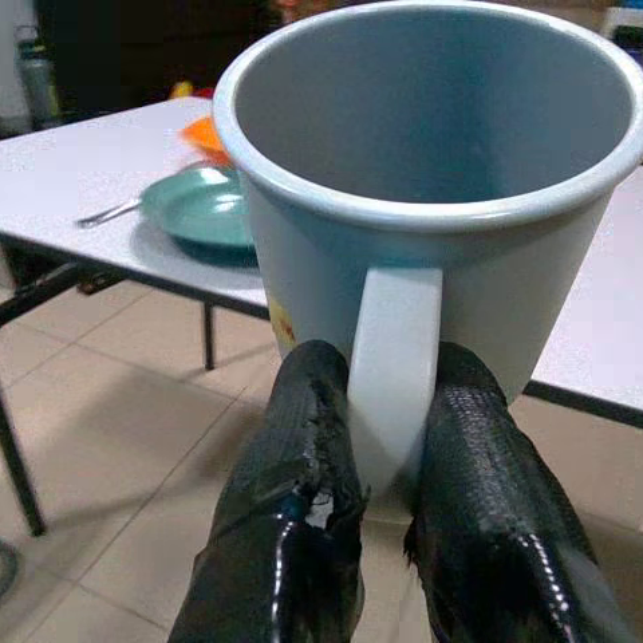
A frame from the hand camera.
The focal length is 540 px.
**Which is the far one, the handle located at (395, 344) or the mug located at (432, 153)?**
The mug is the farther one.

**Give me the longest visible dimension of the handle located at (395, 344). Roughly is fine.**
35 mm, roughly.

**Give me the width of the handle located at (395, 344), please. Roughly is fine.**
I'd say 11 mm.

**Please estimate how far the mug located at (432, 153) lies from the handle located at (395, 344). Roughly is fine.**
They're about 90 mm apart.

